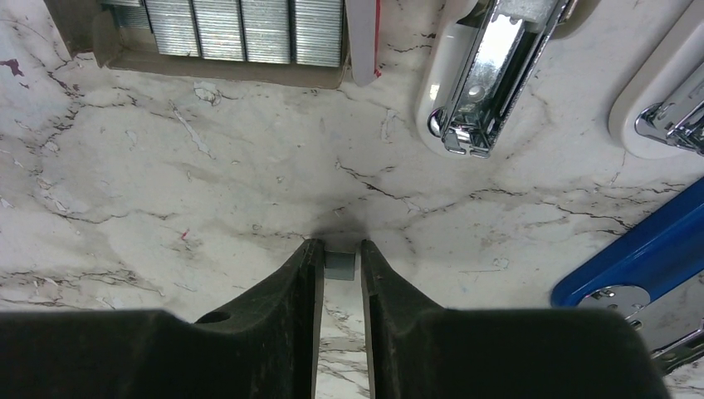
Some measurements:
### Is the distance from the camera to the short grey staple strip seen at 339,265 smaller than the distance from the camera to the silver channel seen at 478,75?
no

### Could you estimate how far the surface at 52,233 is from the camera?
approximately 6.2 inches

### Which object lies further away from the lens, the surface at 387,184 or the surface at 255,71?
the surface at 387,184

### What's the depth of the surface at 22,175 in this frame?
approximately 5.5 inches

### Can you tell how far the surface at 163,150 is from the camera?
approximately 5.1 inches

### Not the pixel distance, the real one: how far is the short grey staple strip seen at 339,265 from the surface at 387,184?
approximately 1.7 inches

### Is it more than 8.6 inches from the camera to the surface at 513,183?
no

